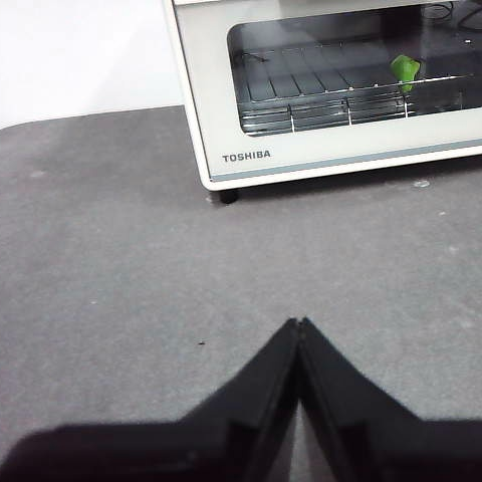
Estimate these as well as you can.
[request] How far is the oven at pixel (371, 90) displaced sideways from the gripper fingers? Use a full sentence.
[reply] The horizontal offset in the image from the tool tip to the oven at pixel (371, 90) is 63mm right.
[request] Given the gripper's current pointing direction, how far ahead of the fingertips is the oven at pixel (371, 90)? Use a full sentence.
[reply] Looking down the gripper's axis, the fingertips are behind the oven at pixel (371, 90) by 313mm.
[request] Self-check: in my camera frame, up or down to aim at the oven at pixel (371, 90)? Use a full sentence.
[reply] In the wrist camera image, pointing straight at the oven at pixel (371, 90) requires the gripper to move up.
